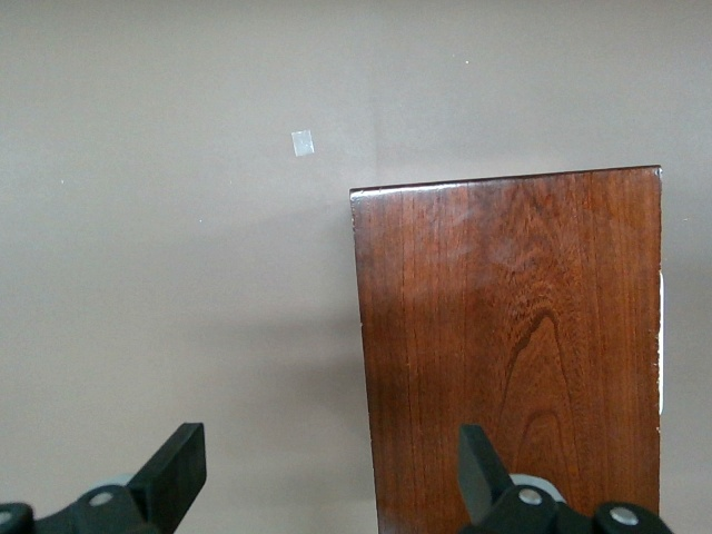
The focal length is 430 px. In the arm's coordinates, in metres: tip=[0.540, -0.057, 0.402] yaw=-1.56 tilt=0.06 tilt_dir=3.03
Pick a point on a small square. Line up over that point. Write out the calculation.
Small square: at (303, 141)
Where the gripper would land: (354, 273)
Gap right in the picture: about -0.060 m
Gap up in the picture: about 0.169 m
Picture right, in the arm's axes = (cos(yaw), sin(yaw)) = (cos(-1.56), sin(-1.56)) = (0.011, -1.000)
Picture up, in the arm's axes = (-sin(yaw), cos(yaw)) = (1.000, 0.011)
Move = gap right * picture right + gap up * picture up = -0.060 * (0.011, -1.000) + 0.169 * (1.000, 0.011) = (0.168, 0.062) m
Target = tip + move = (0.540, -0.057) + (0.168, 0.062) = (0.708, 0.005) m
Distance to move = sqrt(0.168^2 + 0.062^2) = 0.179 m
Lined up to begin with (within 0.02 m)? 0.179 >= 0.02, so no
